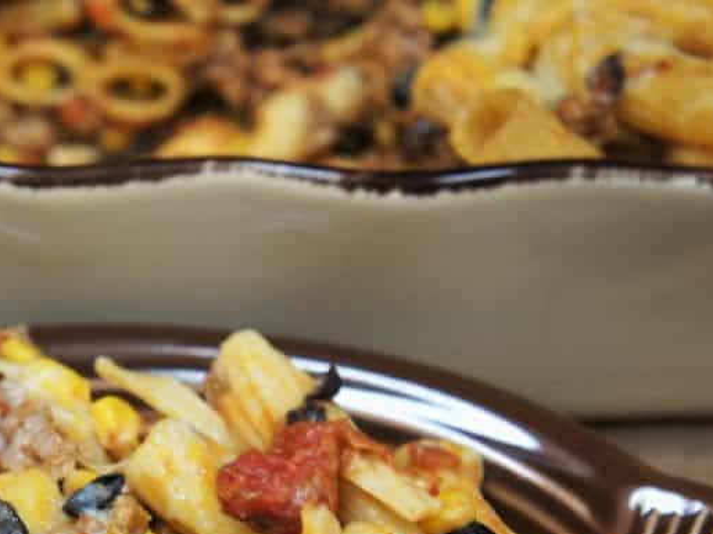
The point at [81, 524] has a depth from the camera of 37 cm.
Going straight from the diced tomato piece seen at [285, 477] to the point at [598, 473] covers 6 cm.
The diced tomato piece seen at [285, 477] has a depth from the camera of 38 cm.
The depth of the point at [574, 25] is 50 cm.
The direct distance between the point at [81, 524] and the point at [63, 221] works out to 10 cm.
